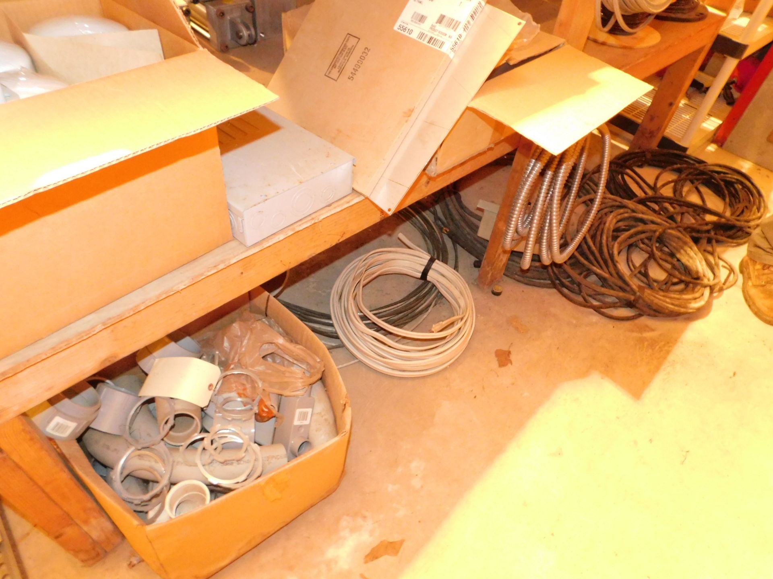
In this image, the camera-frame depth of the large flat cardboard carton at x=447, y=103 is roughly 124 centimeters.
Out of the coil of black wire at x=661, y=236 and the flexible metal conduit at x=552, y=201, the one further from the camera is the coil of black wire.
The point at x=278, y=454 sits 141 centimeters from the camera.
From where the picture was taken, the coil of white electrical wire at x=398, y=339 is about 184 centimeters away.
